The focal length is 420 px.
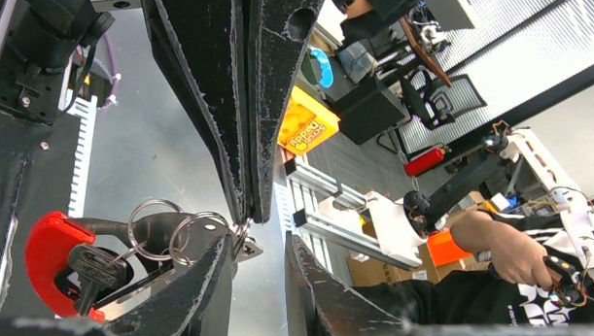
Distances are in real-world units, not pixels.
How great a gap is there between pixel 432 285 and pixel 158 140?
80.7cm

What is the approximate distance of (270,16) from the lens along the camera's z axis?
4.17 inches

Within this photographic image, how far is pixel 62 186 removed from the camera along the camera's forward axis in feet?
1.415

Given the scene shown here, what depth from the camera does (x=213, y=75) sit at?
0.112 m

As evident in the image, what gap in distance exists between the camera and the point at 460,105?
12.835 ft

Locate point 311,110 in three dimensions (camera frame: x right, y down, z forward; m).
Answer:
(0.024, -0.105, 0.778)

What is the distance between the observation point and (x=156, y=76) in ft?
2.142

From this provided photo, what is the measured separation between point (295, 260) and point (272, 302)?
520 millimetres

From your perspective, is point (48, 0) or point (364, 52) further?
point (364, 52)

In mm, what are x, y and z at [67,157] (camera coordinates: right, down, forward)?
(-260, -12, 454)

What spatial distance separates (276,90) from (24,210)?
0.378 meters

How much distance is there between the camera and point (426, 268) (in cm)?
207.3

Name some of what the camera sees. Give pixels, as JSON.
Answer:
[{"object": "black-headed key", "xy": [93, 267]}]

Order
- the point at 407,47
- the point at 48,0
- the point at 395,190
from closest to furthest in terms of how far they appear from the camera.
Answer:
the point at 48,0 → the point at 395,190 → the point at 407,47

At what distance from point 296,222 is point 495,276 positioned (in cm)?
53.3

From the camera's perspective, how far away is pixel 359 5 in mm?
1424

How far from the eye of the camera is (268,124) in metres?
0.129

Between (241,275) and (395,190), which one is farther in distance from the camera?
(395,190)
